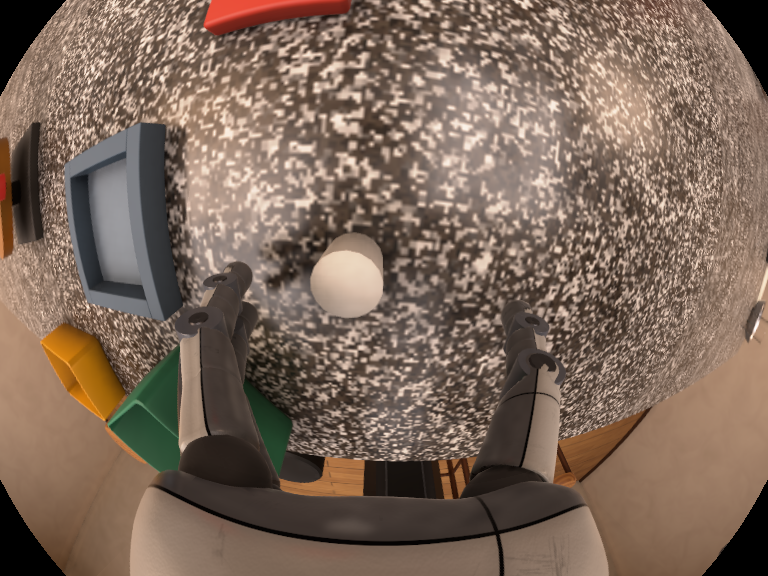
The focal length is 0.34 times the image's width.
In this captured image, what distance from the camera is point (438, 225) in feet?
0.437

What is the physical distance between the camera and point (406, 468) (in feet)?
2.404

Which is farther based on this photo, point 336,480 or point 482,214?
point 336,480

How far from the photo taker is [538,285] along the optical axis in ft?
0.487

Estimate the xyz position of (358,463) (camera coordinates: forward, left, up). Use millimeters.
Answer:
(1837, 216, -1488)

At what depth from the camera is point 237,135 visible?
10.9 cm

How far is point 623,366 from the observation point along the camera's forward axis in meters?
0.191

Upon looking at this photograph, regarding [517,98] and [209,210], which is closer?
[517,98]

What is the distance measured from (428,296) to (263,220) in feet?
0.344

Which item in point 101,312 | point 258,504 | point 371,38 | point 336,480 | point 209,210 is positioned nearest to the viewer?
point 258,504

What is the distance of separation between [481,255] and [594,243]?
0.091 m

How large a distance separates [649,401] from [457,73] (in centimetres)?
53.7

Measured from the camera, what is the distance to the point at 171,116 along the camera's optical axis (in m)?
0.097

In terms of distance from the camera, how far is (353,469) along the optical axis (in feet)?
6.210

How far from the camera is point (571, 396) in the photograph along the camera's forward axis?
0.201 metres

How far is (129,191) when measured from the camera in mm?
94

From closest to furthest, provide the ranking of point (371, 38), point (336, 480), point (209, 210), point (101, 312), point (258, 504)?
1. point (258, 504)
2. point (371, 38)
3. point (209, 210)
4. point (101, 312)
5. point (336, 480)

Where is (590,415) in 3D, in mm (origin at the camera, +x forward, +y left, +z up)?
(224, -261, -161)

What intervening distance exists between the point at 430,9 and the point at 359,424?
11.79 inches

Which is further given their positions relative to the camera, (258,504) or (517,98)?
(517,98)

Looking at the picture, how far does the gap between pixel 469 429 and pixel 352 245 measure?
0.205m

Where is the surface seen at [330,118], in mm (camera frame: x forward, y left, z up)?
(109, 27, 85)

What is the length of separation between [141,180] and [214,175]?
50mm
